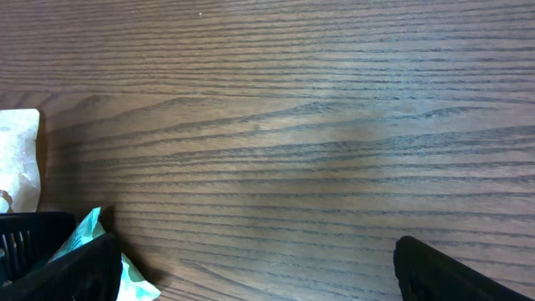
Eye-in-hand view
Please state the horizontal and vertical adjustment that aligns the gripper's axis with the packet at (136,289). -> You point straight at the packet at (136,289) after moving 95 mm to the left and 106 mm down.
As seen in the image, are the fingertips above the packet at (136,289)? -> Yes.
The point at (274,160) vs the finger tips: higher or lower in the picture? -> The point at (274,160) is higher in the picture.
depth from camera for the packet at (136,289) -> Measured from the camera, the packet at (136,289) is 199 mm away.
